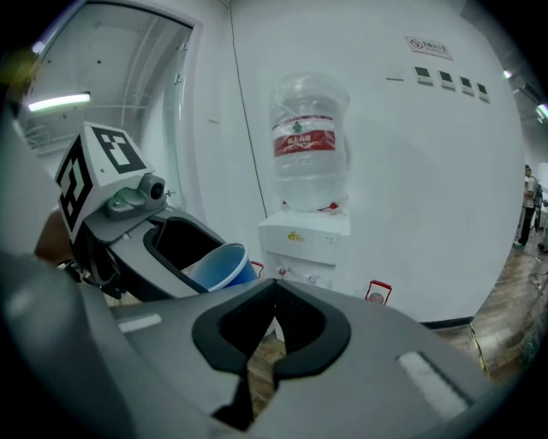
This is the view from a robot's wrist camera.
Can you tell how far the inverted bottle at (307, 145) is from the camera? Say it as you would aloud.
thirty-two centimetres
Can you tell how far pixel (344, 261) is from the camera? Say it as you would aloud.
thirty-three centimetres
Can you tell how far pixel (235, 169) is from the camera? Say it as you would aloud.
seventy-seven centimetres
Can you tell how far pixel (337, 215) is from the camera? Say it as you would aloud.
forty-two centimetres
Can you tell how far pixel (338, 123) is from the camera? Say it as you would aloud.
thirty-one centimetres
